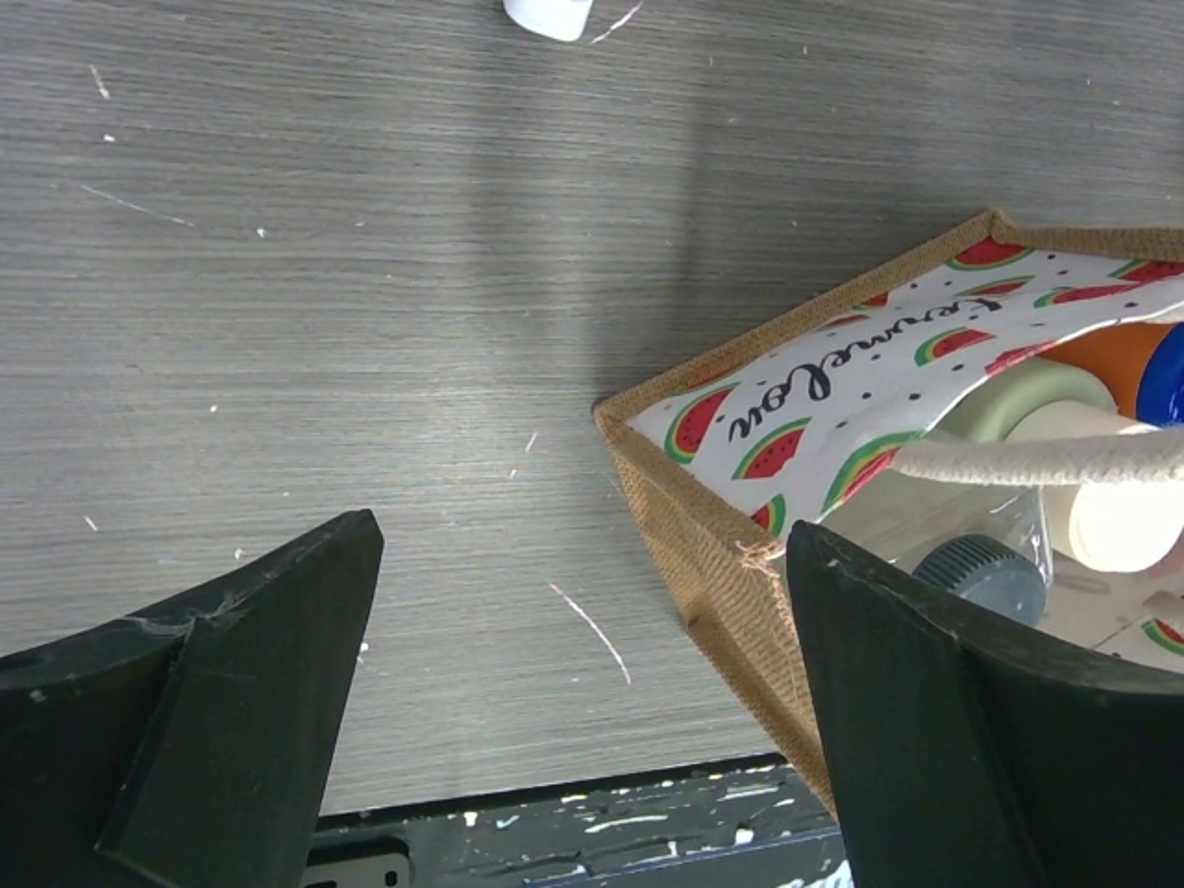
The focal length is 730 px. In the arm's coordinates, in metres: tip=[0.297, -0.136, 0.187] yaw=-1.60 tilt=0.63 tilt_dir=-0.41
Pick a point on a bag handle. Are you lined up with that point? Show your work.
Bag handle: at (1112, 457)
Going straight down, the gripper lands at: (478, 366)
Offset right in the image ≈ 0.102 m
Offset up in the image ≈ 0.018 m (as if seen from straight overhead; perspective puts the point's pixel below the landing spot)
Image right, in the arm's axes = (cos(yaw), sin(yaw)) = (cos(-1.60), sin(-1.60)) = (-0.029, -1.000)
Image up, in the arm's axes = (-sin(yaw), cos(yaw)) = (1.000, -0.029)
Move = offset right × image right + offset up × image up = 0.102 × (-0.029, -1.000) + 0.018 × (1.000, -0.029) = (0.015, -0.103) m
Goal = tip + move = (0.297, -0.136) + (0.015, -0.103) = (0.312, -0.239) m
Length of the move = √(0.015² + (-0.103)²) = 0.104 m
Lined up (within 0.02 m)? 0.104 ≥ 0.02, so no
